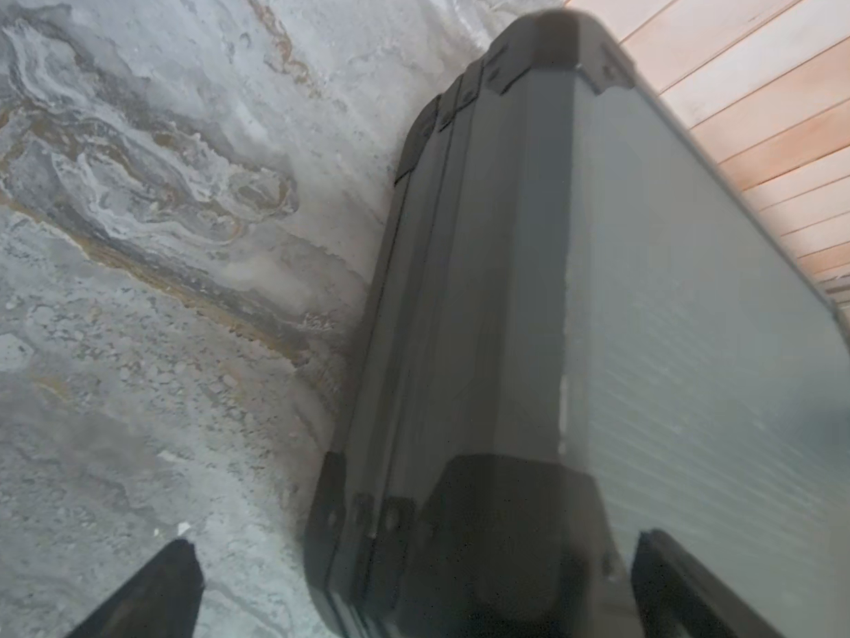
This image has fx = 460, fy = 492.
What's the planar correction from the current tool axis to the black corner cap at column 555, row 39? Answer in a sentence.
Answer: Move 0.049m right and 0.090m up.
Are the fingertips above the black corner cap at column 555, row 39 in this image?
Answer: No.
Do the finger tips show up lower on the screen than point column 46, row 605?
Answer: No.
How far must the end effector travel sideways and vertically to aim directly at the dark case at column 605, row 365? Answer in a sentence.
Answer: Jog 0.052m right and 0.014m up.
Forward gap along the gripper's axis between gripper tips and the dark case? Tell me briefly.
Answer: Approx. 0.043m.
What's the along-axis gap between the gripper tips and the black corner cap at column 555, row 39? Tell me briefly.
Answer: Approx. 0.123m.
